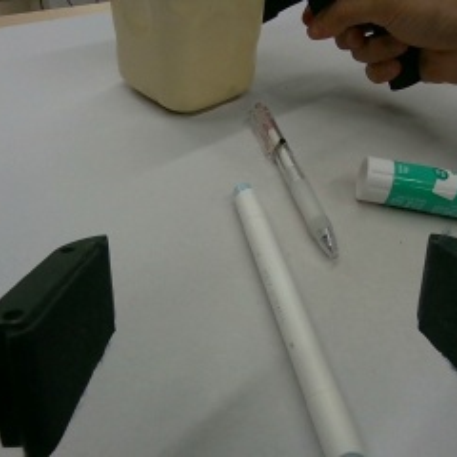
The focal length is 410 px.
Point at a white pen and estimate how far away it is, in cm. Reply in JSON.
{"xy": [336, 433], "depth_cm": 13.3}
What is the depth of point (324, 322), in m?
0.174
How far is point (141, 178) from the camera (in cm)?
23.4
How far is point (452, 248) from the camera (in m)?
0.086
